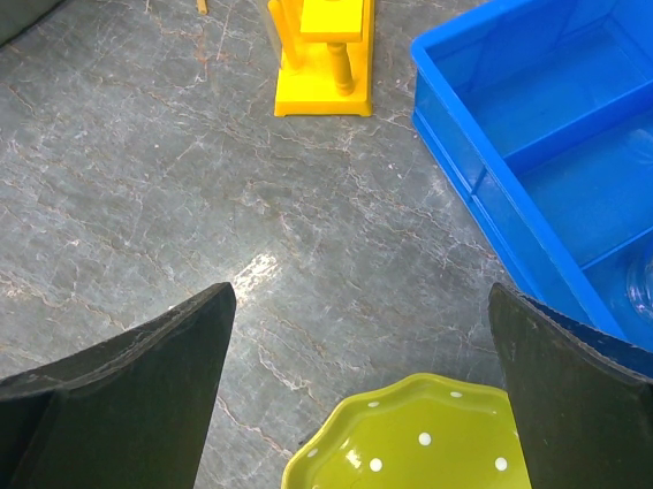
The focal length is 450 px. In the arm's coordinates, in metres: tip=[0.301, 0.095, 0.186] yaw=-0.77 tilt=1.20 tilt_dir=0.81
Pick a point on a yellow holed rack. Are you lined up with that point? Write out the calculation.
Yellow holed rack: at (320, 13)
Where the gripper would land if it went straight down: (368, 344)
Error right in the picture: about -0.027 m
Error up in the picture: about 0.196 m
Picture right, in the arm's axes = (cos(yaw), sin(yaw)) = (cos(-0.77), sin(-0.77)) = (0.718, -0.696)
Picture up, in the arm's axes = (-sin(yaw), cos(yaw)) = (0.696, 0.718)
Move = error right * picture right + error up * picture up = -0.027 * (0.718, -0.696) + 0.196 * (0.696, 0.718) = (0.117, 0.160) m
Target = tip + move = (0.301, 0.095) + (0.117, 0.160) = (0.418, 0.255) m
Distance to move = sqrt(0.117^2 + 0.160^2) = 0.198 m
Lined up (within 0.02 m)? 0.198 >= 0.02, so no
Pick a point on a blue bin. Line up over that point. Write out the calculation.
Blue bin: at (577, 99)
Where the gripper would land if it went straight down: (368, 344)
Error right in the picture: about 0.170 m
Error up in the picture: about 0.188 m
Picture right, in the arm's axes = (cos(yaw), sin(yaw)) = (cos(-0.77), sin(-0.77)) = (0.718, -0.696)
Picture up, in the arm's axes = (-sin(yaw), cos(yaw)) = (0.696, 0.718)
Move = error right * picture right + error up * picture up = 0.170 * (0.718, -0.696) + 0.188 * (0.696, 0.718) = (0.253, 0.017) m
Target = tip + move = (0.301, 0.095) + (0.253, 0.017) = (0.554, 0.112) m
Distance to move = sqrt(0.253^2 + 0.017^2) = 0.254 m
Lined up to begin with (within 0.02 m)? 0.254 >= 0.02, so no
